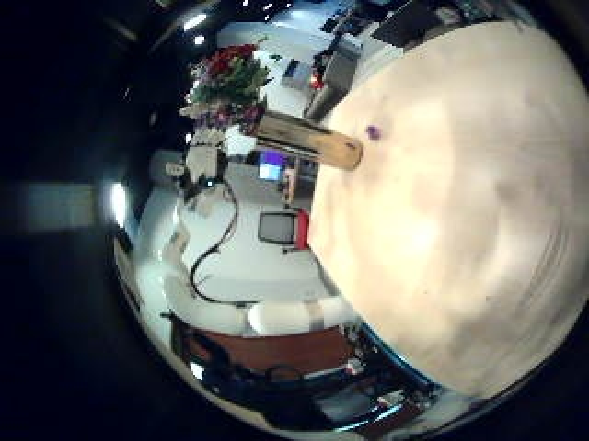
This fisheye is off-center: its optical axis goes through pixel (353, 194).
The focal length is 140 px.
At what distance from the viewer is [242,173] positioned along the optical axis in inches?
74.60

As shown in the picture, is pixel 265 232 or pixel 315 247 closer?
pixel 315 247

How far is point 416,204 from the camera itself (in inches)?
9.07

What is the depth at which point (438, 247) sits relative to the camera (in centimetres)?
18.4

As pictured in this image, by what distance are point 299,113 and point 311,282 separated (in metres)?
4.240

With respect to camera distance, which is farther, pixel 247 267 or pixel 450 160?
pixel 247 267

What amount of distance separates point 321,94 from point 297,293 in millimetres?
3560

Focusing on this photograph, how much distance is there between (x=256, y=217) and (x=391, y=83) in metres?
2.471

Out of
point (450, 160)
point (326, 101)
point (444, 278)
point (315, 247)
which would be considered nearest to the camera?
point (444, 278)

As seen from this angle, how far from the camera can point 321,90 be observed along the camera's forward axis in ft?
8.301

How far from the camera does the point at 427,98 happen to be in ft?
0.748

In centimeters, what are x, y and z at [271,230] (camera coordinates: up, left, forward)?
(-49.4, 112.1, 166.9)

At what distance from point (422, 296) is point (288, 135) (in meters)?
0.421

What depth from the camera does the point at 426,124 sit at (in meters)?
0.231

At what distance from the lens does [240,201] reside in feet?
6.284

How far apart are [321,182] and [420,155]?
0.497 meters

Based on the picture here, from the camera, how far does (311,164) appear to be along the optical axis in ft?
5.467

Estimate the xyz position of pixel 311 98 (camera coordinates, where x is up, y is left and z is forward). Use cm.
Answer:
(269.3, 117.6, 328.1)

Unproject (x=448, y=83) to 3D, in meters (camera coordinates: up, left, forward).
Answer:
(0.218, -0.185, 0.187)

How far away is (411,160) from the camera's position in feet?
0.831

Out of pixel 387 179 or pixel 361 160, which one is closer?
pixel 387 179

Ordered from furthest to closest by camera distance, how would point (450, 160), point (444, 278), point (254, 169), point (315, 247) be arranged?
point (254, 169)
point (315, 247)
point (450, 160)
point (444, 278)

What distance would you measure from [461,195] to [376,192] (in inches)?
7.32
